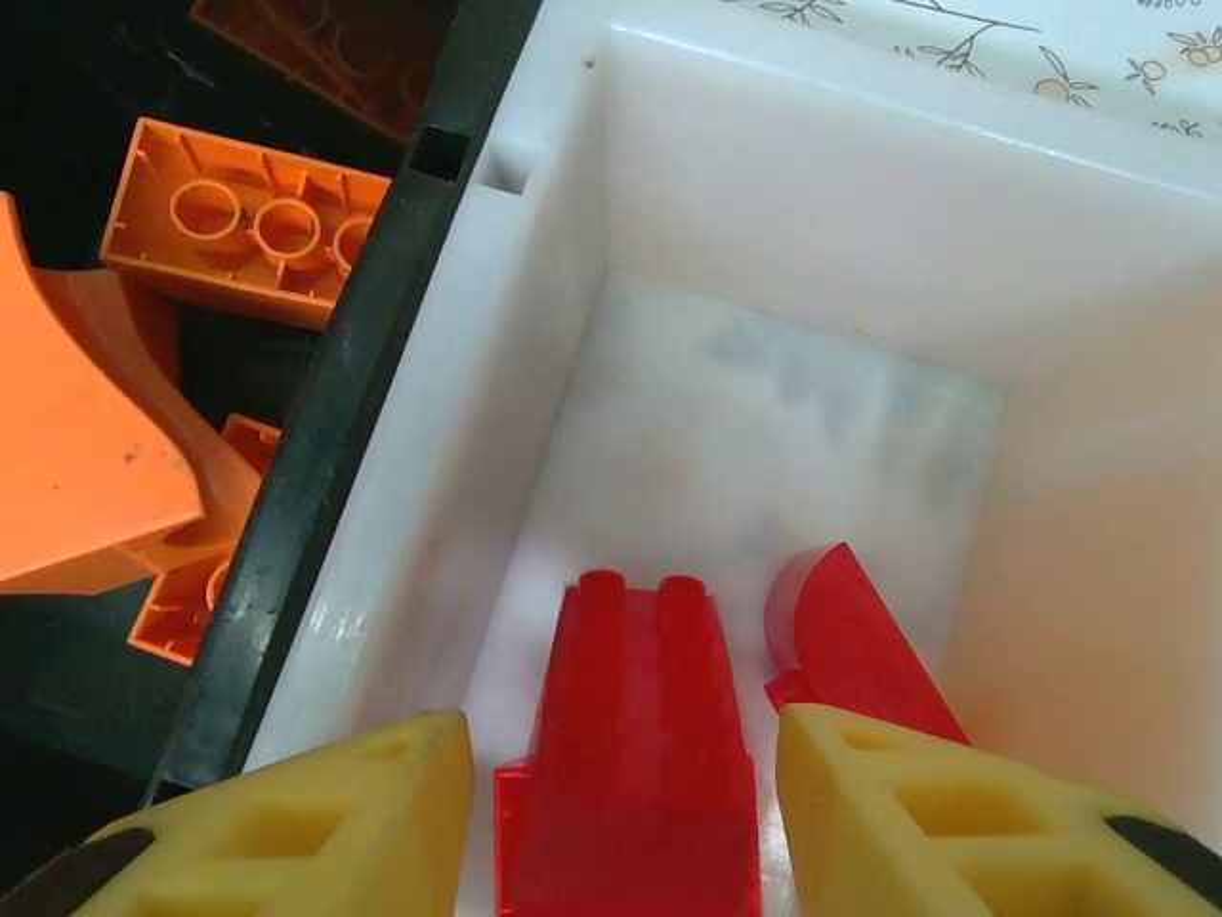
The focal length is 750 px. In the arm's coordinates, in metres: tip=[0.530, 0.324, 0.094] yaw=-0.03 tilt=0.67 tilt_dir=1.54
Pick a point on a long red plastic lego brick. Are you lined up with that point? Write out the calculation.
Long red plastic lego brick: at (640, 669)
Where the gripper would land if lowered straight down: (625, 732)
Gap right in the image ≈ 0.002 m
Gap up in the image ≈ 0.007 m
Image right, in the arm's axes = (cos(yaw), sin(yaw)) = (cos(-0.03), sin(-0.03)) = (1.000, -0.030)
Image up, in the arm's axes = (-sin(yaw), cos(yaw)) = (0.030, 1.000)
Move = gap right × image right + gap up × image up = 0.002 × (1.000, -0.030) + 0.007 × (0.030, 1.000) = (0.002, 0.007) m
New position = tip + move = (0.530, 0.324) + (0.002, 0.007) = (0.532, 0.331) m
Distance to move = √(0.002² + 0.007²) = 0.007 m
Lined up (within 0.02 m)? 0.007 < 0.02, so yes
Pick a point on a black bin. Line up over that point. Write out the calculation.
Black bin: at (380, 381)
Where the gripper would land if lowered straight down: (625, 732)
Gap right in the image ≈ -0.030 m
Gap up in the image ≈ 0.045 m
Image right, in the arm's axes = (cos(yaw), sin(yaw)) = (cos(-0.03), sin(-0.03)) = (1.000, -0.030)
Image up, in the arm's axes = (-sin(yaw), cos(yaw)) = (0.030, 1.000)
Move = gap right × image right + gap up × image up = -0.030 × (1.000, -0.030) + 0.045 × (0.030, 1.000) = (-0.029, 0.046) m
New position = tip + move = (0.530, 0.324) + (-0.029, 0.046) = (0.501, 0.370) m
Distance to move = √((-0.029)² + 0.046²) = 0.054 m
Already lined up (within 0.02 m)? 0.054 ≥ 0.02, so no
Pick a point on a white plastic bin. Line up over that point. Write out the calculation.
White plastic bin: at (804, 232)
Where the gripper would land if lowered straight down: (625, 732)
Gap right in the image ≈ 0.036 m
Gap up in the image ≈ 0.087 m
Image right, in the arm's axes = (cos(yaw), sin(yaw)) = (cos(-0.03), sin(-0.03)) = (1.000, -0.030)
Image up, in the arm's axes = (-sin(yaw), cos(yaw)) = (0.030, 1.000)
Move = gap right × image right + gap up × image up = 0.036 × (1.000, -0.030) + 0.087 × (0.030, 1.000) = (0.039, 0.086) m
New position = tip + move = (0.530, 0.324) + (0.039, 0.086) = (0.569, 0.410) m
Distance to move = √(0.039² + 0.086²) = 0.094 m
Already lined up (within 0.02 m)? 0.094 ≥ 0.02, so no
